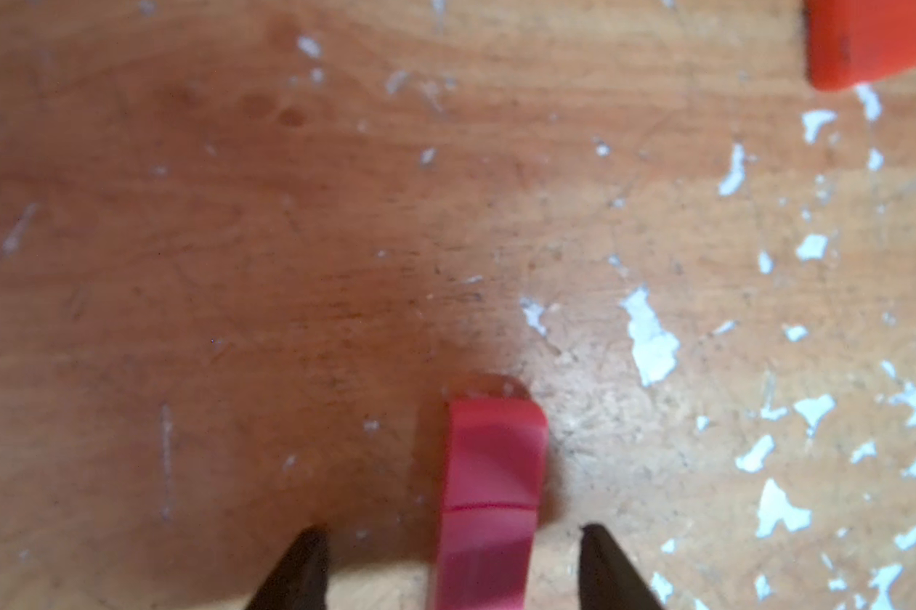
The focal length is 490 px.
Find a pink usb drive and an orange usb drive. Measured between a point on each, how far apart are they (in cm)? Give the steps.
Pink usb drive: at (498, 430), depth ≈ 8.8 cm
Orange usb drive: at (866, 9), depth ≈ 8.1 cm
Gap across the image ≈ 9.1 cm
Depth gap = 8.8 - 8.1 = 0.7 cm
Distance = sqrt(gap across the image^2 + depth gap^2) = sqrt(9.1^2 + 0.7^2) = 9.1 cm
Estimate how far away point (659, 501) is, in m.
0.106
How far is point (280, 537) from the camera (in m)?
0.094
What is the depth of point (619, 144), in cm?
8.6
